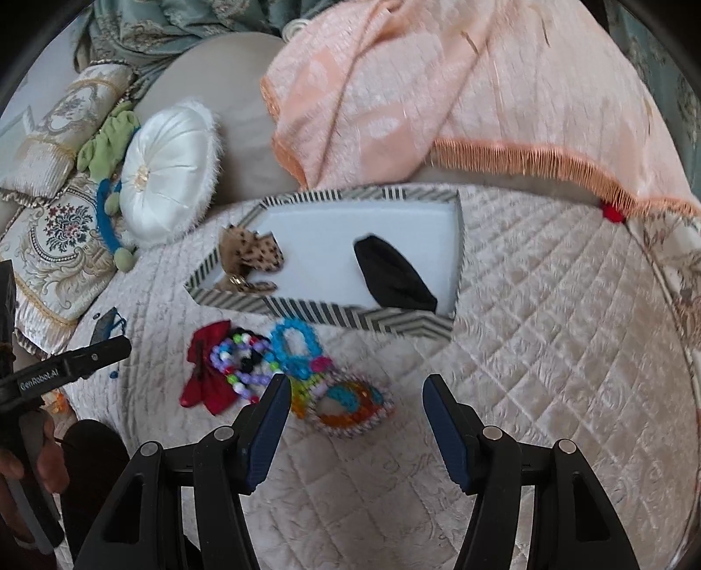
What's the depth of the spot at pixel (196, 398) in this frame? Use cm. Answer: Around 21.2 cm.
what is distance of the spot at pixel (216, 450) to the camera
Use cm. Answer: The depth is 6.5 cm.
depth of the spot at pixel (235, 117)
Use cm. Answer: Looks like 46.1 cm.
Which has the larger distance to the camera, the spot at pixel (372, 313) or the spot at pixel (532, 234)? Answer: It's the spot at pixel (532, 234).
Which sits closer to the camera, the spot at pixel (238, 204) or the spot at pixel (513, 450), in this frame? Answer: The spot at pixel (513, 450), I think.
